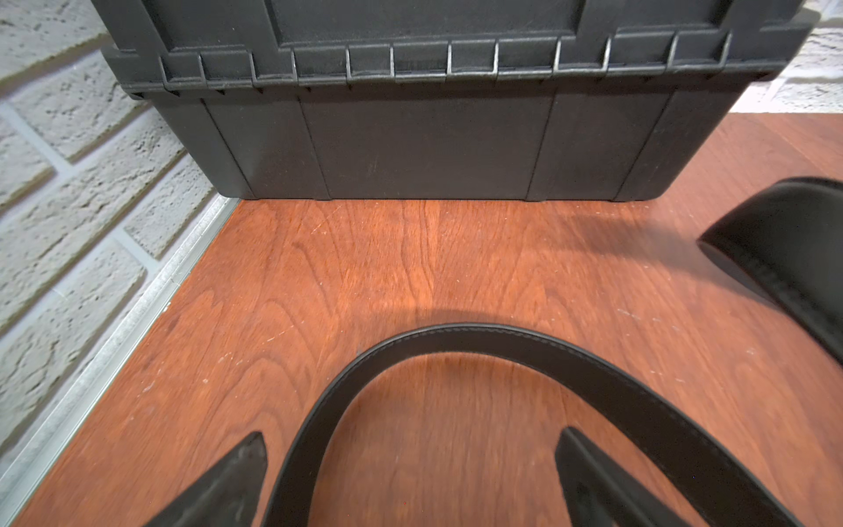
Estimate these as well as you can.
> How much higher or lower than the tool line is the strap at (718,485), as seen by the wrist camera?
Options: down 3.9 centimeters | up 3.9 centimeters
down 3.9 centimeters
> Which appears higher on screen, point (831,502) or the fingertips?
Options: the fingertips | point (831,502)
the fingertips
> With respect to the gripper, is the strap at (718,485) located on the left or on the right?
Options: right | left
right
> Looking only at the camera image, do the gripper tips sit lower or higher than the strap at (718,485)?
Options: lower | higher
higher
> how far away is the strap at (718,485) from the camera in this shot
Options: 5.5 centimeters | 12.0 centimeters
12.0 centimeters
